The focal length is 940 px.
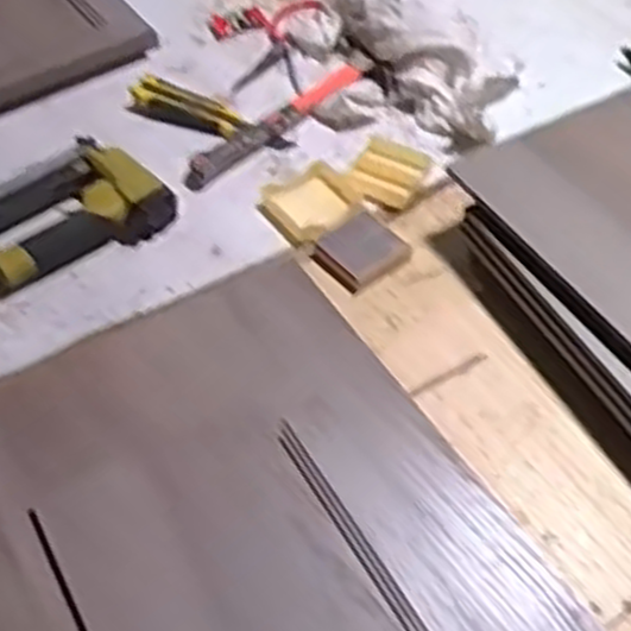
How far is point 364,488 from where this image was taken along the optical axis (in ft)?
2.259

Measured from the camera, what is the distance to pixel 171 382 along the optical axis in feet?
2.404

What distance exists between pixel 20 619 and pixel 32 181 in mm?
410

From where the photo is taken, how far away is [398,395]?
750 millimetres

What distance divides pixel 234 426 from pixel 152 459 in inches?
2.60

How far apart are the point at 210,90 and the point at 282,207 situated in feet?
0.637

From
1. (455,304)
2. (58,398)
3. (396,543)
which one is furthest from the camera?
(455,304)

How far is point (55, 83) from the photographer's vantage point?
96.9 cm

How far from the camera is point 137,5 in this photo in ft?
3.411

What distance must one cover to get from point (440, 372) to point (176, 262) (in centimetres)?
25.7

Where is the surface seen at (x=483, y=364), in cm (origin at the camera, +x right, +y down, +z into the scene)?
(13.9, 4.0, 78.0)

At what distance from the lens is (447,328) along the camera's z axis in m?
0.802

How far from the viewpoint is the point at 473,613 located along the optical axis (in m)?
0.630

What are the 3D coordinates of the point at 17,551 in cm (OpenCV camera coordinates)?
(-21.2, 16.8, 66.7)

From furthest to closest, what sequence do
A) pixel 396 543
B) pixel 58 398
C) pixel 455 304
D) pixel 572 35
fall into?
1. pixel 572 35
2. pixel 455 304
3. pixel 58 398
4. pixel 396 543

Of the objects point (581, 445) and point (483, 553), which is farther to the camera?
point (581, 445)

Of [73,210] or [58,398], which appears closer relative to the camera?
[58,398]

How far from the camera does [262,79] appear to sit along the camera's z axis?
1.018m

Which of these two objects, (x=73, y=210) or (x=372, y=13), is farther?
(x=372, y=13)

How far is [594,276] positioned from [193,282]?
0.344 metres

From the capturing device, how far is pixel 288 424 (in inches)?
28.23

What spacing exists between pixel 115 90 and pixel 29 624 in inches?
22.61

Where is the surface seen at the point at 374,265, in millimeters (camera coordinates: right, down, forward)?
(53, -44, 840)
